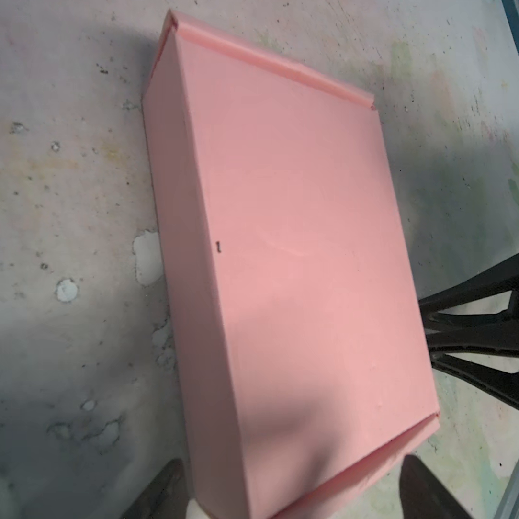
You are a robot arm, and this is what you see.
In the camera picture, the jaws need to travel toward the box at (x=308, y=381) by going up.
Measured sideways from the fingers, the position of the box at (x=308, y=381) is 7 millimeters right.
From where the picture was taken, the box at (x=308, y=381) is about 108 millimeters away.
